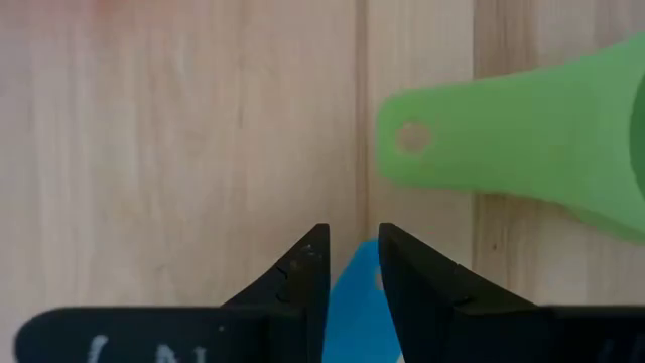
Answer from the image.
<question>What distance is the point at x=370, y=196 from the camera at?</question>
<answer>0.130 meters.</answer>
<question>How far is the point at x=161, y=222 from where the picture was taken?</question>
<answer>0.135 meters.</answer>
<question>Could you estimate how far the point at x=423, y=198 is from the camera?</question>
<answer>0.129 meters.</answer>
<question>Checking: how far is the point at x=390, y=32 from the point at x=423, y=198?</question>
<answer>0.066 meters.</answer>
<question>need distance the point at x=229, y=137 to the point at x=161, y=222</question>
<answer>0.046 meters.</answer>
<question>Quick one: depth of the point at x=7, y=168?</question>
<answer>0.138 meters.</answer>
